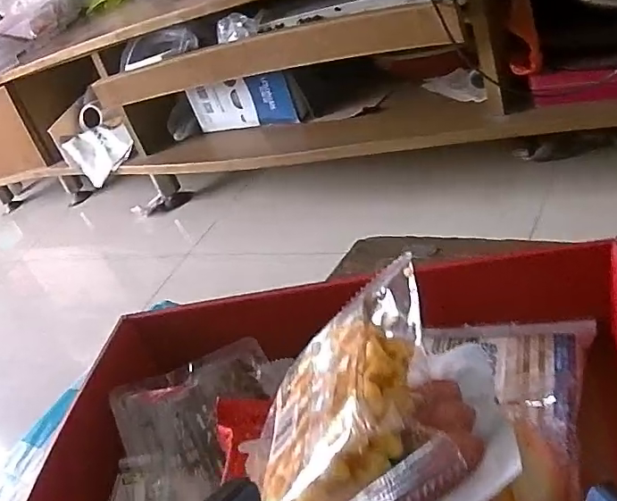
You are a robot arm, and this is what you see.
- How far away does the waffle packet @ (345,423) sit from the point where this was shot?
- About 20.4 cm from the camera.
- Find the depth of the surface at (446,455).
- 19.6 cm.
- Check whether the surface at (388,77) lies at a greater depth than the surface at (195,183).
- nope
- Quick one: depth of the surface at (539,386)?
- Looks like 28.8 cm.
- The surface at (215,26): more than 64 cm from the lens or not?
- yep
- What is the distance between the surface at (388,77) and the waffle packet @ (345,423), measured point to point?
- Estimated: 98.9 cm.
